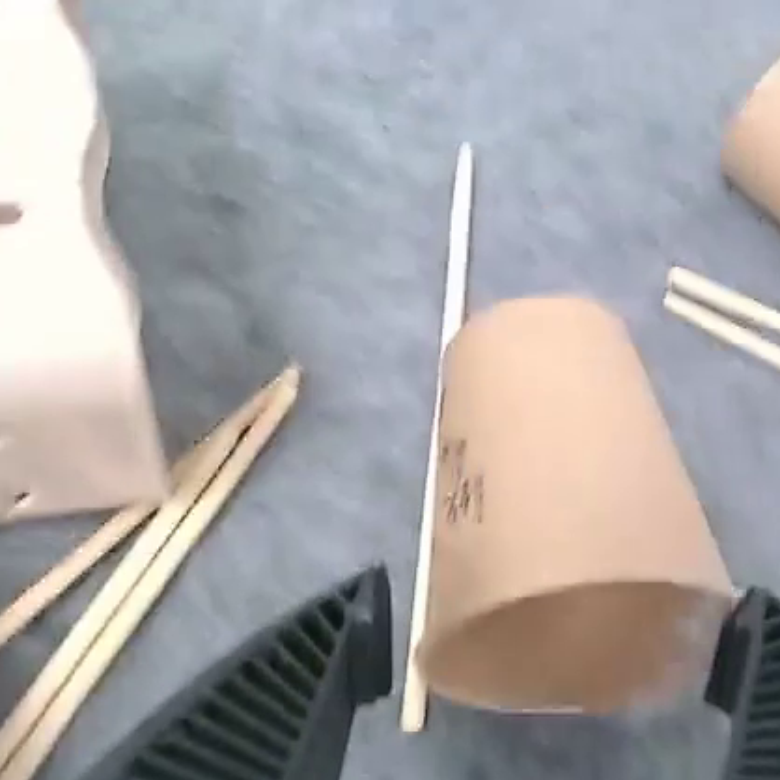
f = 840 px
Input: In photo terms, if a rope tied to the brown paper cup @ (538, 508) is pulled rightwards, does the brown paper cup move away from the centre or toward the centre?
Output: Away from the centre
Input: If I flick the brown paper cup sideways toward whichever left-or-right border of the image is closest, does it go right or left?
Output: Right
